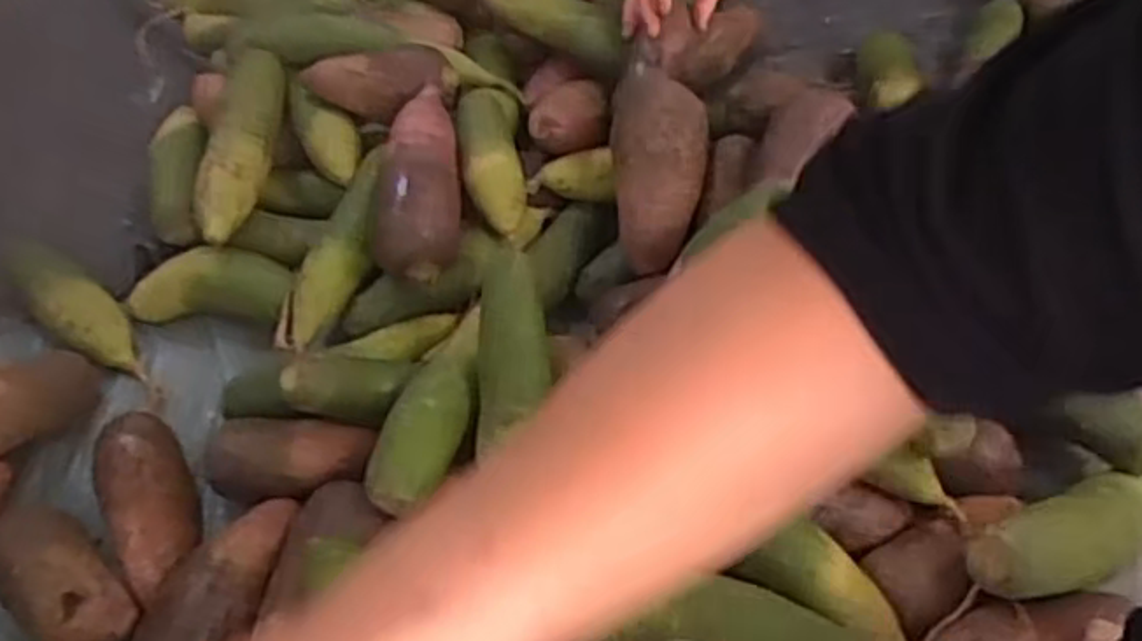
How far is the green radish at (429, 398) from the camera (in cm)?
77.5
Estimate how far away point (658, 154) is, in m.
0.872
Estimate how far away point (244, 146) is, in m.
0.942
